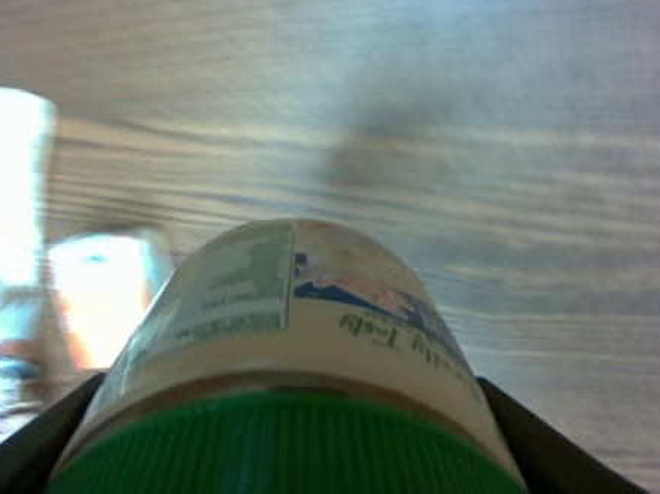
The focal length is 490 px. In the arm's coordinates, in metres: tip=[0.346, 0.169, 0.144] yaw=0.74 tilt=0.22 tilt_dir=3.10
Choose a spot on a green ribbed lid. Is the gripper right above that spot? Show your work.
Green ribbed lid: at (259, 442)
Spot straight below the gripper: (346, 210)
Gap right in the image ≈ 0.001 m
Gap up in the image ≈ 0.019 m (measured in the arm's xy plane; from this camera angle, the point appears below the landing spot)
Image right, in the arm's axes = (cos(yaw), sin(yaw)) = (cos(0.74), sin(0.74)) = (0.738, 0.674)
Image up, in the arm's axes = (-sin(yaw), cos(yaw)) = (-0.674, 0.738)
Move = gap right × image right + gap up × image up = 0.001 × (0.738, 0.674) + 0.019 × (-0.674, 0.738) = (-0.012, 0.015) m
Goal = tip + move = (0.346, 0.169) + (-0.012, 0.015) = (0.334, 0.184) m
Distance to move = √((-0.012)² + 0.015²) = 0.019 m
Lined up (within 0.02 m)? 0.019 < 0.02, so yes
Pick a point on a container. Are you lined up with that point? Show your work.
Container: at (289, 387)
Spot straight below the gripper: (346, 210)
Gap right in the image ≈ 0.004 m
Gap up in the image ≈ 0.022 m (measured in the arm's xy plane; from this camera angle, the point appears below the landing spot)
Image right, in the arm's axes = (cos(yaw), sin(yaw)) = (cos(0.74), sin(0.74)) = (0.738, 0.674)
Image up, in the arm's axes = (-sin(yaw), cos(yaw)) = (-0.674, 0.738)
Move = gap right × image right + gap up × image up = 0.004 × (0.738, 0.674) + 0.022 × (-0.674, 0.738) = (-0.012, 0.019) m
Goal = tip + move = (0.346, 0.169) + (-0.012, 0.019) = (0.334, 0.188) m
Distance to move = √((-0.012)² + 0.019²) = 0.022 m
Lined up (within 0.02 m)? 0.022 ≥ 0.02, so no
